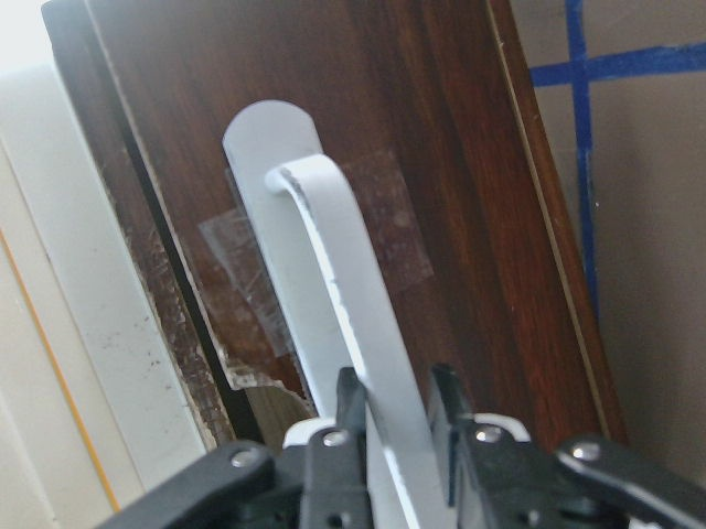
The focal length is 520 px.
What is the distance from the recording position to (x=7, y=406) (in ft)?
0.639

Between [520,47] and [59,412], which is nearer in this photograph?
[59,412]

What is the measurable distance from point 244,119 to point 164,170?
6.4 cm

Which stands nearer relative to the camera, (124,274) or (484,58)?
(124,274)

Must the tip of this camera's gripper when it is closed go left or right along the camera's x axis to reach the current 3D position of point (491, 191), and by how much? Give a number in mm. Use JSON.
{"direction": "right", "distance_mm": 53}

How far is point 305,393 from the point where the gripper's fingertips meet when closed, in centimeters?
3.5

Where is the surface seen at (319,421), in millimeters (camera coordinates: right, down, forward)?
(-11, 42, 136)

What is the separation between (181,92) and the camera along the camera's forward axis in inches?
8.10

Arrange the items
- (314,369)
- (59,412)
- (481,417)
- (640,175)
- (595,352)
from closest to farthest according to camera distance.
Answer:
(481,417) → (314,369) → (59,412) → (640,175) → (595,352)

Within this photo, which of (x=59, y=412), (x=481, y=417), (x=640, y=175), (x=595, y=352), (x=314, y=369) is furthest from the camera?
(x=595, y=352)

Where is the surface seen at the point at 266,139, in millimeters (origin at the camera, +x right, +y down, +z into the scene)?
(-29, -38, 158)

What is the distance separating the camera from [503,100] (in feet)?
0.843

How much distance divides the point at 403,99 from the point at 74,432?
19.8 centimetres

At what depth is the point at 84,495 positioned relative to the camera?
0.672ft

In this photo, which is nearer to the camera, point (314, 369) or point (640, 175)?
point (314, 369)

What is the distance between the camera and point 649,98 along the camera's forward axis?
20.8 cm

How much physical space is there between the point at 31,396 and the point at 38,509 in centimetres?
4.5

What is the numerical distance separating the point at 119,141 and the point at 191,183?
0.099ft

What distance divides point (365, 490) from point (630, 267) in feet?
0.688

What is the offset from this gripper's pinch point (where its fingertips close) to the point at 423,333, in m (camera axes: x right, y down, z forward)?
(0.018, -0.005, 0.085)

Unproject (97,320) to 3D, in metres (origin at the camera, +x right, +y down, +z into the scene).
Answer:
(-0.104, 0.023, 0.203)

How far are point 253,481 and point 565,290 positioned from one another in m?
0.216

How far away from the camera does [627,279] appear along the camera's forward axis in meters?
0.252

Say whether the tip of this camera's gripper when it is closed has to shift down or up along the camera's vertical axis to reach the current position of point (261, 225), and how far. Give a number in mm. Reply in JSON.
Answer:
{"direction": "up", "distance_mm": 50}

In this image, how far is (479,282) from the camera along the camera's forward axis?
0.254 meters

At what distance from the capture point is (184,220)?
0.206m

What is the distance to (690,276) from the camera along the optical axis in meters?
0.220
